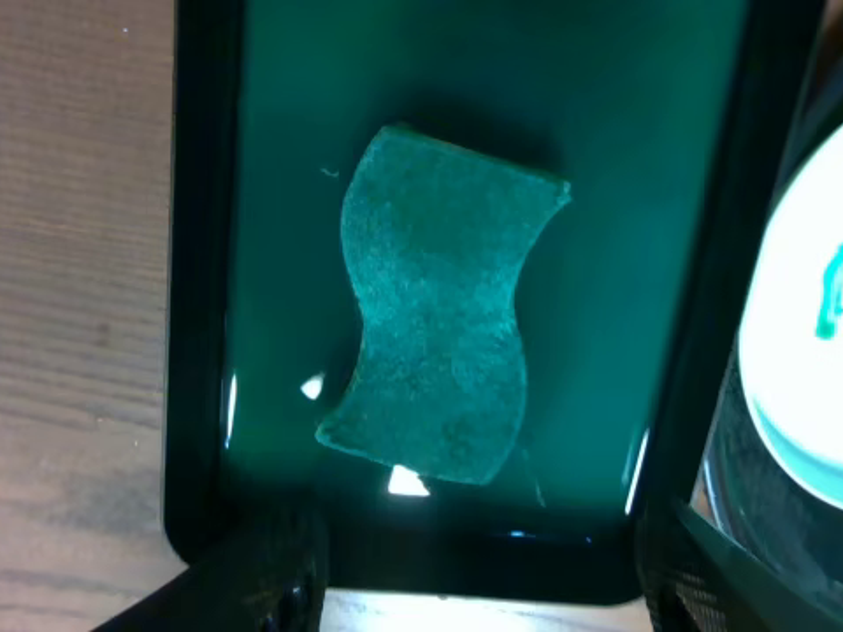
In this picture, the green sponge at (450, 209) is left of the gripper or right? left
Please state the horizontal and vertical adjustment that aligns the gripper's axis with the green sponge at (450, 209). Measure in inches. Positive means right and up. (-0.4, 0.9)
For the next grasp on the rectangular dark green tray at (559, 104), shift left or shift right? right
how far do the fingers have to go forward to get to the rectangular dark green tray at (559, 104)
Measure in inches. 5.8
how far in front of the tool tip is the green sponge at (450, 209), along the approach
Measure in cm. 11.0
